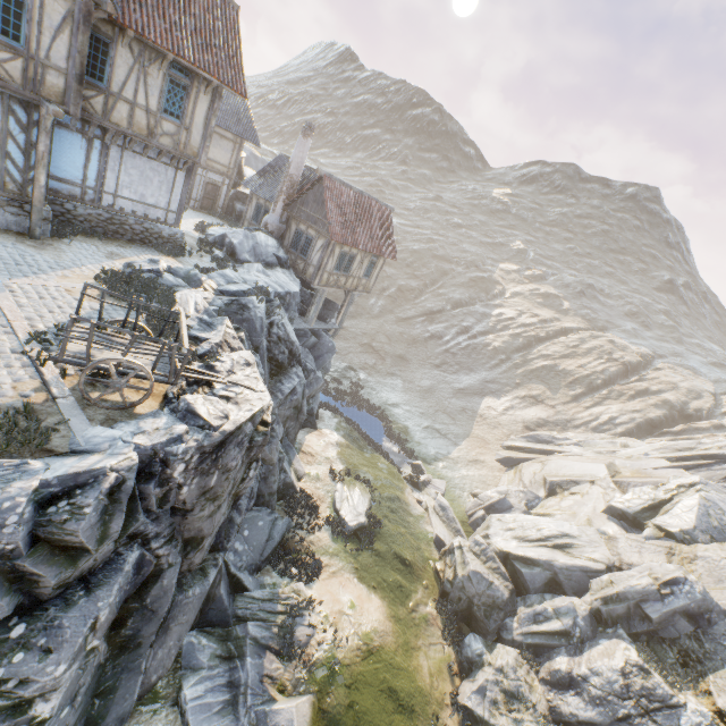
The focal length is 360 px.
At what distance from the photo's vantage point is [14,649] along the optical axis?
528 cm

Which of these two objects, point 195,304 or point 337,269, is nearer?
point 195,304

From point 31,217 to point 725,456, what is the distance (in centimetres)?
3734

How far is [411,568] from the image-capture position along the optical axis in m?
17.6

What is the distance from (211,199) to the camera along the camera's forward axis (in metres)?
27.2

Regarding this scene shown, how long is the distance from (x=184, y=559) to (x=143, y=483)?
2.76 m

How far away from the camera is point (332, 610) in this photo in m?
13.0

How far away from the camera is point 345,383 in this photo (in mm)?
34750

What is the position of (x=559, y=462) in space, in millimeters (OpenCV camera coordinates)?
(15359, 7746, 28328)

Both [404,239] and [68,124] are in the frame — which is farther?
[404,239]

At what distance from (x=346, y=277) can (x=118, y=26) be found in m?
15.2

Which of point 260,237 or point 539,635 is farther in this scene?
point 260,237

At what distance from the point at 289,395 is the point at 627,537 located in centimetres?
1866

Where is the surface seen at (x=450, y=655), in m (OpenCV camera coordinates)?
(3.55, 11.79, 14.65)

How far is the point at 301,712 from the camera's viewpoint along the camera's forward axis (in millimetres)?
9750

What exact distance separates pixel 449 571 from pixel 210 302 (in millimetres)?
16135

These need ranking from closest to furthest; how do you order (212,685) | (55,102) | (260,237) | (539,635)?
(212,685)
(55,102)
(539,635)
(260,237)

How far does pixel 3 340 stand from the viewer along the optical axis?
24.5 feet

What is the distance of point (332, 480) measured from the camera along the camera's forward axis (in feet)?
65.2

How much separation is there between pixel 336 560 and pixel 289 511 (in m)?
2.89

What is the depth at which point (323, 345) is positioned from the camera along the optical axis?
26.3 meters

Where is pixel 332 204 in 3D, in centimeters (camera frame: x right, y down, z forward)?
(-176, -926, 2123)

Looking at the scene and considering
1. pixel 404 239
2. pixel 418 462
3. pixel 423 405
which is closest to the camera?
pixel 418 462
